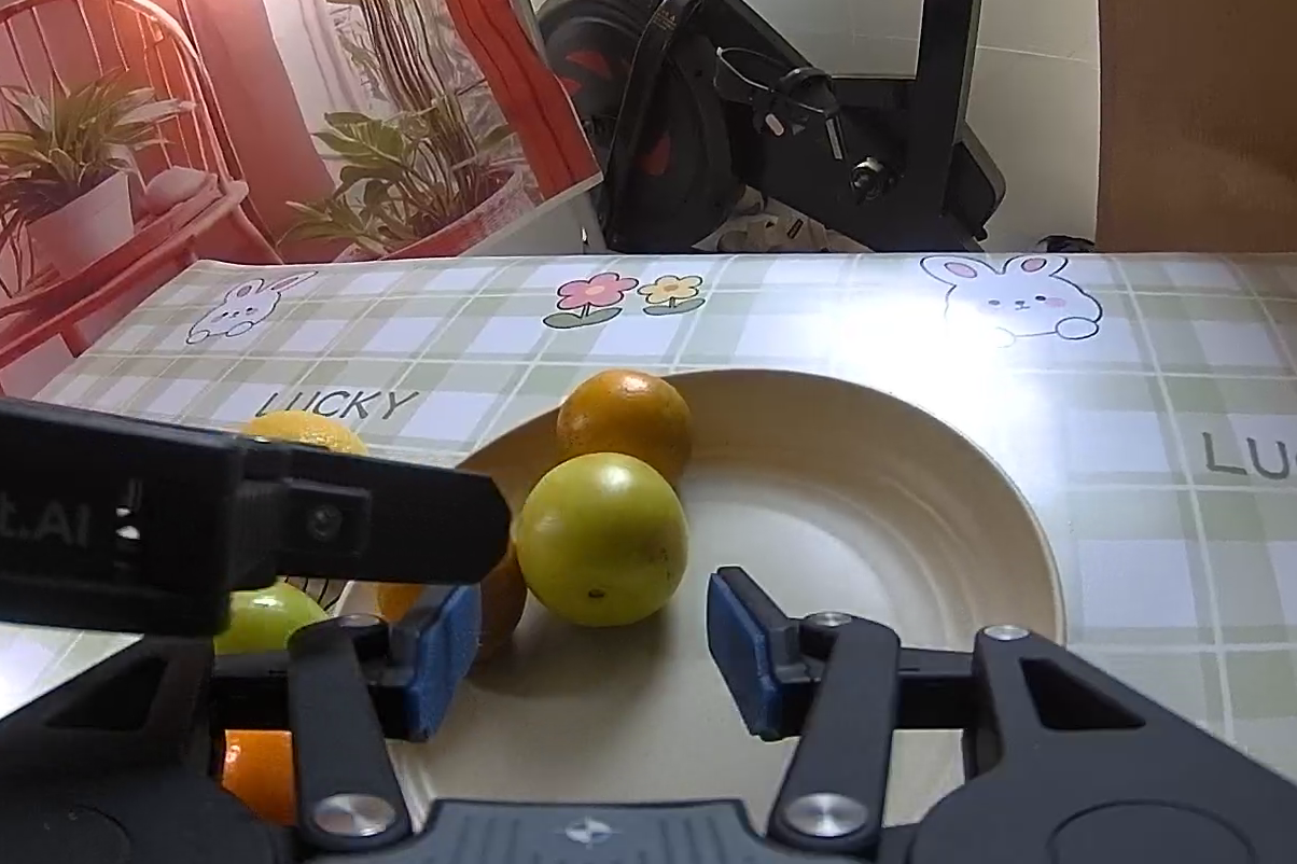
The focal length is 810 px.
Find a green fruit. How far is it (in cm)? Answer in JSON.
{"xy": [601, 534], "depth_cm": 19.9}
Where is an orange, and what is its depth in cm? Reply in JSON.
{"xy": [619, 413], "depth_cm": 23.7}
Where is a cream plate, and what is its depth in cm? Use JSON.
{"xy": [847, 501], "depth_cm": 23.0}
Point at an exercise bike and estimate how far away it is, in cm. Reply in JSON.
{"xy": [870, 151], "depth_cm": 92.9}
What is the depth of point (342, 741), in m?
0.066
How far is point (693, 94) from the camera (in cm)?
108.2
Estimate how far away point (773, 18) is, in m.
1.245
